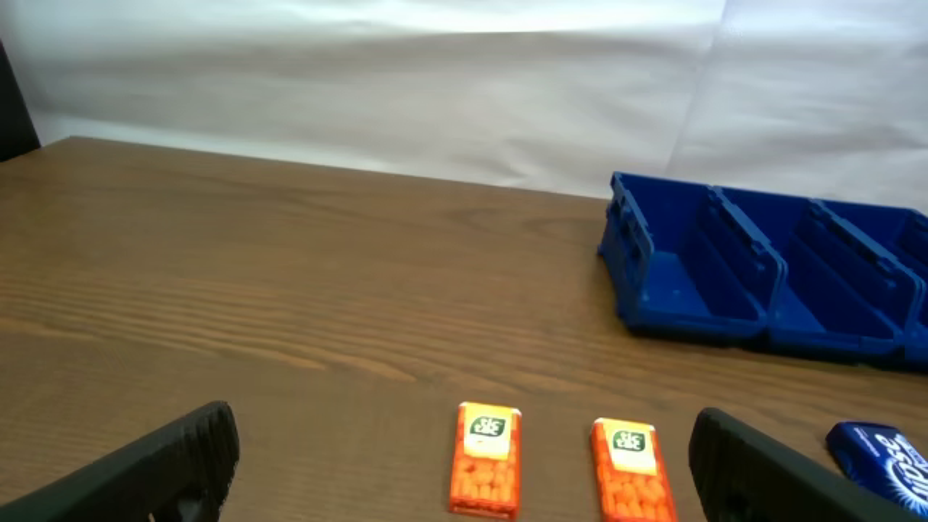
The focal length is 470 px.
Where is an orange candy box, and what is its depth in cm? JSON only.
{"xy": [616, 450], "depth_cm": 27.3}
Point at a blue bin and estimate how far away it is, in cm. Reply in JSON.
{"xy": [693, 263], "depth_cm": 45.5}
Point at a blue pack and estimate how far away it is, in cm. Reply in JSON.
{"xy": [880, 463], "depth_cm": 27.1}
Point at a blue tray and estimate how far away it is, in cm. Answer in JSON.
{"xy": [893, 225], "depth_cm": 45.5}
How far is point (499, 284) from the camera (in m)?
0.425
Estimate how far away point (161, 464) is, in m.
0.078
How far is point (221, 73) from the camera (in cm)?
56.5
